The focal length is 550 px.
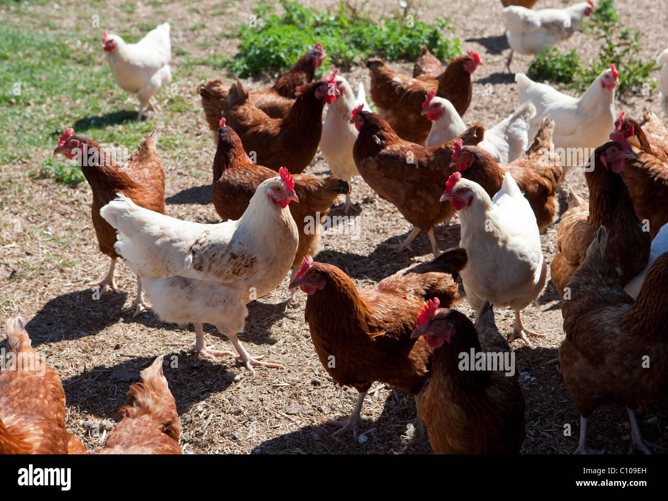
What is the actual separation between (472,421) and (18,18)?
1452 cm

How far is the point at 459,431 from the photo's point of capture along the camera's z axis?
327 cm

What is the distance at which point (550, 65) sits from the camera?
9967 millimetres

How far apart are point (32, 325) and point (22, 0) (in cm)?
1245

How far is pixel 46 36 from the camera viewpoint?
12057mm

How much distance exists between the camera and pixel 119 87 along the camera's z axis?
9.80 m

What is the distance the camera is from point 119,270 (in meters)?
6.16

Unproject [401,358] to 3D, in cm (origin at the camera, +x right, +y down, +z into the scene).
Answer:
(48, 77, 394)

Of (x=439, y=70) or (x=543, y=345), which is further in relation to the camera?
(x=439, y=70)

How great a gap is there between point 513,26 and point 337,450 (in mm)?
8974

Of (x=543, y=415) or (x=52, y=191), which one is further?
(x=52, y=191)

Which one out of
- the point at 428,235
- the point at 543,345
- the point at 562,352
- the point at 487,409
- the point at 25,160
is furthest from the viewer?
the point at 25,160

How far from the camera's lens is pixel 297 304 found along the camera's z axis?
227 inches

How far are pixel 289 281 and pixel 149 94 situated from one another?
4.85 meters

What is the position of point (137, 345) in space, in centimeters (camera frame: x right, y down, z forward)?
(-183, 89, 513)

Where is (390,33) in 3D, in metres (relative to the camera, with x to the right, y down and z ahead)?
(1.13, -4.34, 11.04)

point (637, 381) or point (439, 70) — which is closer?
point (637, 381)

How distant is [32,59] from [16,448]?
1055 cm

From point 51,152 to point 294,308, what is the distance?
4882 millimetres

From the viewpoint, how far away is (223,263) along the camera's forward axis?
4563 millimetres

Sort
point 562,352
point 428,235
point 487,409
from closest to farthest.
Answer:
point 487,409 < point 562,352 < point 428,235

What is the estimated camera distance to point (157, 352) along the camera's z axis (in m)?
5.08

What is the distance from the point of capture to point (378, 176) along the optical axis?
20.2ft
